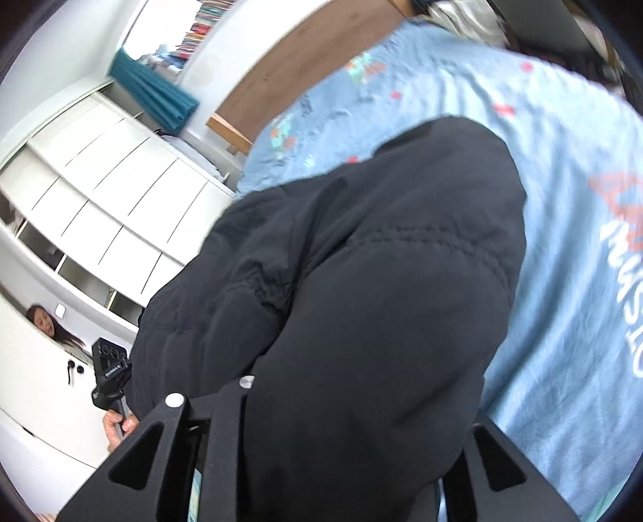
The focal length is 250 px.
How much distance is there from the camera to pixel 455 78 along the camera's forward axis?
39.6 centimetres

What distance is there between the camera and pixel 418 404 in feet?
0.181

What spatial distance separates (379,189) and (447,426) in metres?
0.102

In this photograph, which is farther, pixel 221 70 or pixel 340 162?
pixel 221 70

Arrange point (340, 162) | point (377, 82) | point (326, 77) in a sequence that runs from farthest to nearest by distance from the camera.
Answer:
point (326, 77)
point (377, 82)
point (340, 162)

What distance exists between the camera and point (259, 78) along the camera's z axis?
1162 millimetres

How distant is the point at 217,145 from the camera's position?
5.435 ft

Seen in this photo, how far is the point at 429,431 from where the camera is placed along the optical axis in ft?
0.164

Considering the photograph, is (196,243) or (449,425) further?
(196,243)

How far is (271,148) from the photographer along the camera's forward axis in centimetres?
118.1

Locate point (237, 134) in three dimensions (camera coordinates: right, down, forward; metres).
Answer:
(-0.567, -0.959, 1.496)

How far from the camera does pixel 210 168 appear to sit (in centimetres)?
167.9

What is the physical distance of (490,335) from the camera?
6.4cm

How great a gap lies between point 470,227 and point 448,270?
0.089ft

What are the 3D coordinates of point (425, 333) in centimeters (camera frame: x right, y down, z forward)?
(3.1, 1.8, 6.5)

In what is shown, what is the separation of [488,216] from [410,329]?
6.6 cm

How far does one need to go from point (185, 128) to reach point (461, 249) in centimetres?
211.9
